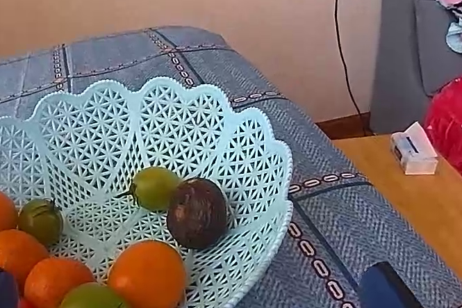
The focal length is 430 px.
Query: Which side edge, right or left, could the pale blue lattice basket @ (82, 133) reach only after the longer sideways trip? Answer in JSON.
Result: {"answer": "right"}
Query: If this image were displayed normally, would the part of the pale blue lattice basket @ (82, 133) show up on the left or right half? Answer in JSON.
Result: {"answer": "left"}
